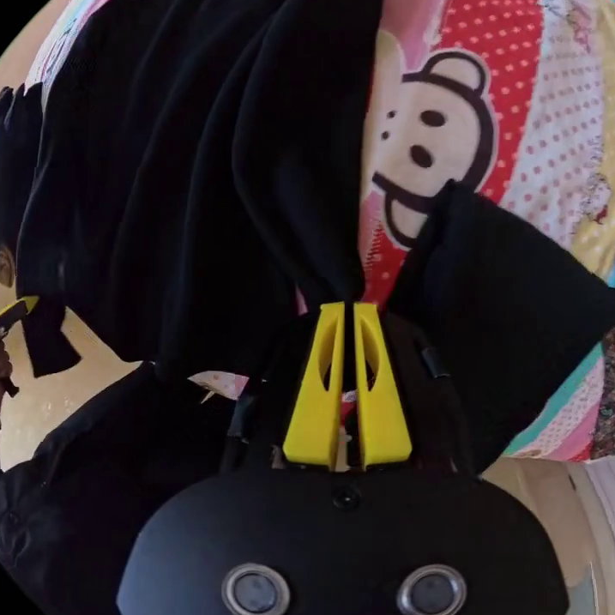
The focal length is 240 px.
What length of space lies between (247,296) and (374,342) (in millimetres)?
170

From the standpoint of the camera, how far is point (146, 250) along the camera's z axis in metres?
0.248

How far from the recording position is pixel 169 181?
0.216 m

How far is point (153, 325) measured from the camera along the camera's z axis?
0.278m

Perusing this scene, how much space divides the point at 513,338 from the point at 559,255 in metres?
0.095

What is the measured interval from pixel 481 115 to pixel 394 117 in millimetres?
78

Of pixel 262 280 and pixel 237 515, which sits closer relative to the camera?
pixel 237 515

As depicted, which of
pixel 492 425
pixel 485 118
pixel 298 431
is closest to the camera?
pixel 298 431

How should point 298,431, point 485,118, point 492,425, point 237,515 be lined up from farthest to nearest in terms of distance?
1. point 492,425
2. point 485,118
3. point 298,431
4. point 237,515

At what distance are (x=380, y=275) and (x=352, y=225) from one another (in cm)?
5.3

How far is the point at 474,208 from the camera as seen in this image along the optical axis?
0.460 feet

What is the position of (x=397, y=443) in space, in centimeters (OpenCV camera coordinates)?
(2.4, 3.8, 5.7)

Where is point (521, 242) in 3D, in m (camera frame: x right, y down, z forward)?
(0.178, -0.057, 0.145)

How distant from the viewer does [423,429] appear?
0.059 m

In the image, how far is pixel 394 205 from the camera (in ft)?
0.598

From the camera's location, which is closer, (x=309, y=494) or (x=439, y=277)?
(x=309, y=494)

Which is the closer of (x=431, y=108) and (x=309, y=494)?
(x=309, y=494)

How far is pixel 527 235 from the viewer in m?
0.143

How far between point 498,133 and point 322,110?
15.2 centimetres

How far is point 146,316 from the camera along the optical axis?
0.906ft

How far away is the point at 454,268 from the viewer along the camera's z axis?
16.0 centimetres

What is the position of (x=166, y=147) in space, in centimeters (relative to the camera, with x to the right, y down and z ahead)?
(-15.3, -16.3, 19.8)

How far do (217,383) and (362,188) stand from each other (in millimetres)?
278
